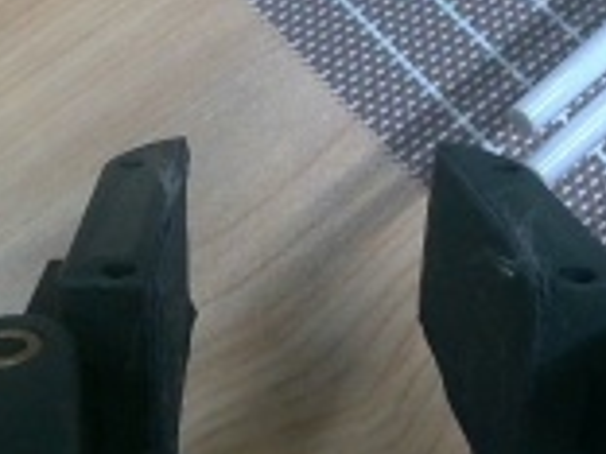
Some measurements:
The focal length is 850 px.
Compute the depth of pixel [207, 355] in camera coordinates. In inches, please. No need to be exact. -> 5 in
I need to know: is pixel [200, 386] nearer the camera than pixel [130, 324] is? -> no
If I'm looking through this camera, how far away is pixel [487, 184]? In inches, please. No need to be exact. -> 4 in
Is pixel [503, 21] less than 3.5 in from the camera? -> no
